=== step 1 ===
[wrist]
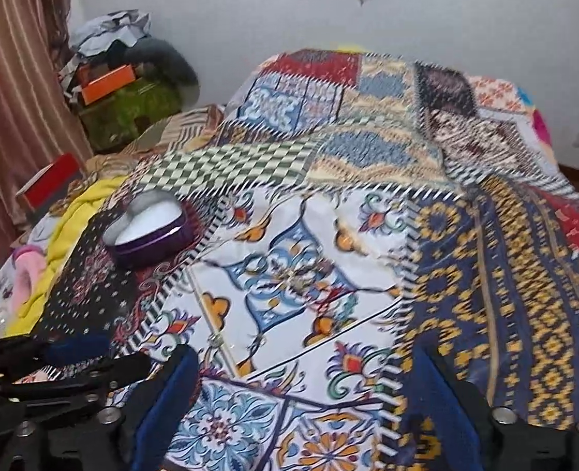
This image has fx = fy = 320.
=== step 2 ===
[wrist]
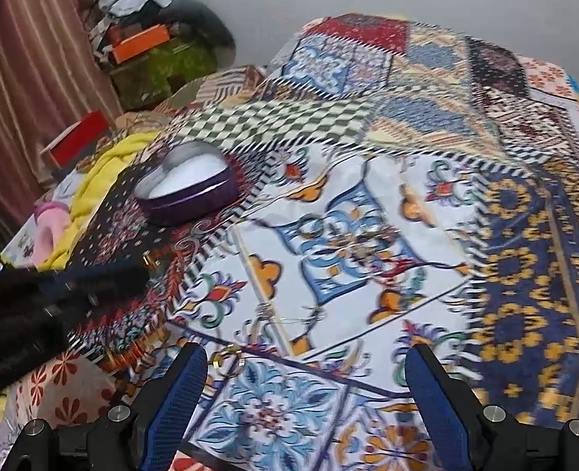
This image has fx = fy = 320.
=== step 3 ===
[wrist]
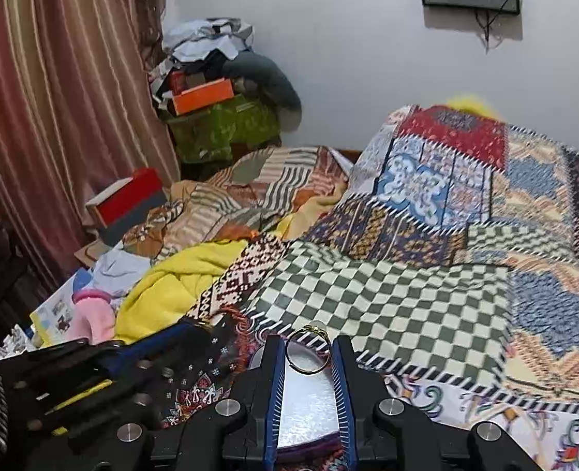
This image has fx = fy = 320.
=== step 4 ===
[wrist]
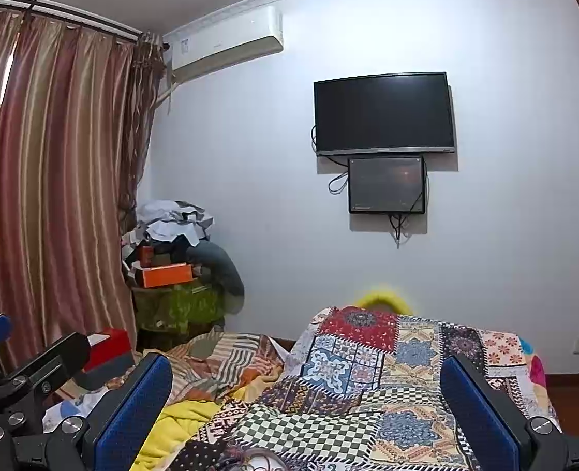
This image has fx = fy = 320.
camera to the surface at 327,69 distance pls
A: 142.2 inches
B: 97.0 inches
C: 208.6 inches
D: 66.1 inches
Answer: D: 66.1 inches
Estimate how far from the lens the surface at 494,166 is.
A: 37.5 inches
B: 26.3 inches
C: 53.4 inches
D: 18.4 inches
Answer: C: 53.4 inches
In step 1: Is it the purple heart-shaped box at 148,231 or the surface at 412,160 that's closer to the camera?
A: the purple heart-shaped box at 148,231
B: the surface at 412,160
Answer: A: the purple heart-shaped box at 148,231
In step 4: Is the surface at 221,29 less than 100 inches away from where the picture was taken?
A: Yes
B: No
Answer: A: Yes
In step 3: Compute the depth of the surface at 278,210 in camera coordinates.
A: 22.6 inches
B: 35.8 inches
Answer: B: 35.8 inches
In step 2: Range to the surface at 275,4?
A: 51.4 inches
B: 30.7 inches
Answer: A: 51.4 inches
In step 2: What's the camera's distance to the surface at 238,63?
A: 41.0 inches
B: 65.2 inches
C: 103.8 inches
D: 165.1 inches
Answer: B: 65.2 inches
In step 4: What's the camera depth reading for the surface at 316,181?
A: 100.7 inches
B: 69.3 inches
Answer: B: 69.3 inches
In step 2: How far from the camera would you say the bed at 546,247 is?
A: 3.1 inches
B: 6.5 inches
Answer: B: 6.5 inches
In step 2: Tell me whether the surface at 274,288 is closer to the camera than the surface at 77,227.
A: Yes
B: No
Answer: A: Yes
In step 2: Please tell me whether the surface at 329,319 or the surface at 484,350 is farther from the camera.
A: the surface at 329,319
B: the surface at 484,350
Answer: A: the surface at 329,319
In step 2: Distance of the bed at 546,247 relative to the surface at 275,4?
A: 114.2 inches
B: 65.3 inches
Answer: B: 65.3 inches
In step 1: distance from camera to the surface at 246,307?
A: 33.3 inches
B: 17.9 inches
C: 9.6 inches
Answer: C: 9.6 inches
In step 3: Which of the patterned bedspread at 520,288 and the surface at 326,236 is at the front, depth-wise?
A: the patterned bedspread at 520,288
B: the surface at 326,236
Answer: A: the patterned bedspread at 520,288
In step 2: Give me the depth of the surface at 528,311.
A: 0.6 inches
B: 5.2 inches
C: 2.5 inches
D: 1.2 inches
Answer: B: 5.2 inches
